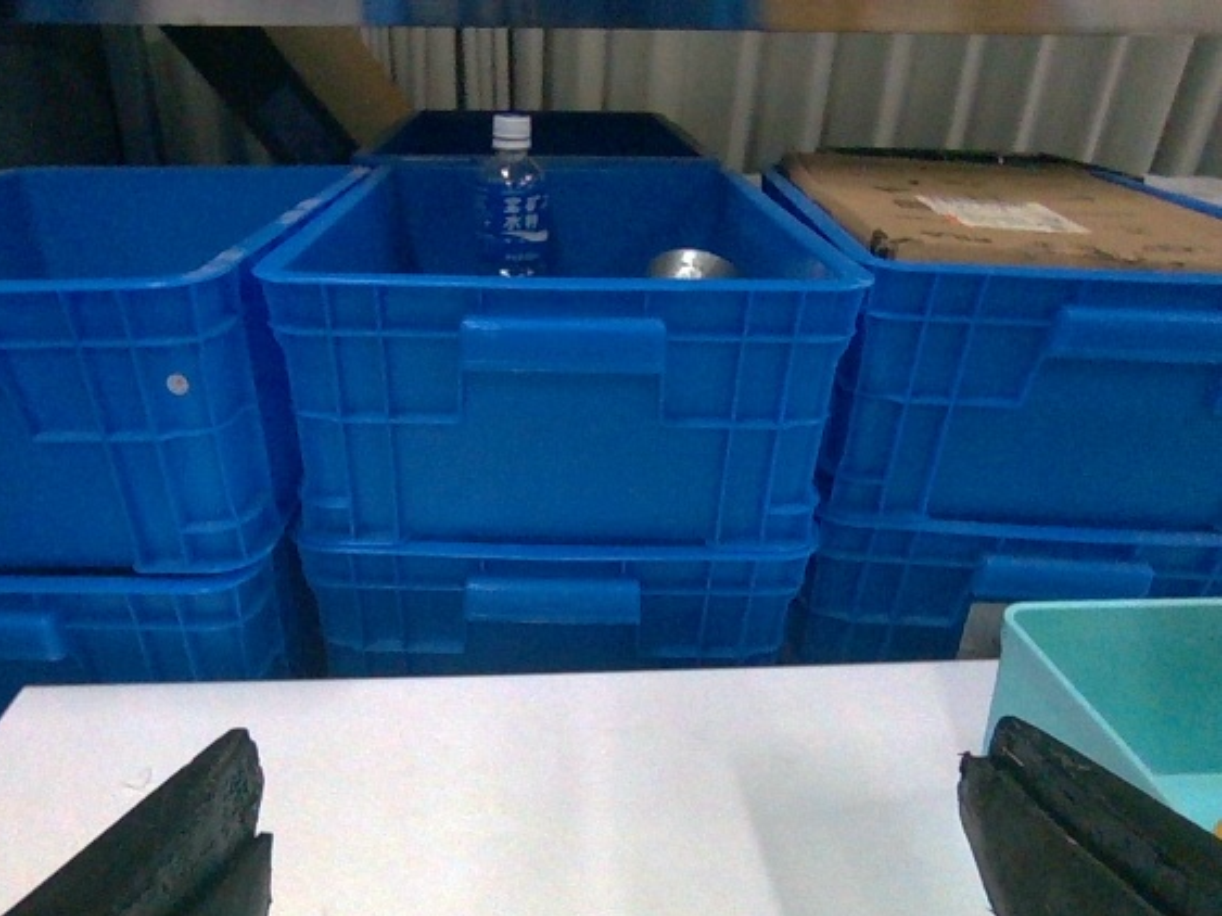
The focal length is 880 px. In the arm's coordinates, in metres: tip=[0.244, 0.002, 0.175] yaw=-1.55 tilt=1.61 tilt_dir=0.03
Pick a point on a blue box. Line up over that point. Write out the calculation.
Blue box: pixel (597, 402)
Where the gripper would land: below the picture
Offset right in the picture ≈ 0.019 m
Offset up in the picture ≈ 0.373 m
Picture right, in the arm's axes = (cos(yaw), sin(yaw)) = (cos(-1.55), sin(-1.55)) = (0.021, -1.000)
Picture up, in the arm's axes = (-sin(yaw), cos(yaw)) = (1.000, 0.021)
Move = offset right × picture right + offset up × picture up = 0.019 × (0.021, -1.000) + 0.373 × (1.000, 0.021) = (0.373, -0.011) m
New position = tip + move = (0.244, 0.002) + (0.373, -0.011) = (0.617, -0.009) m
Length of the move = √(0.373² + (-0.011)²) = 0.373 m
Already lined up (within 0.02 m)? 0.373 ≥ 0.02, so no
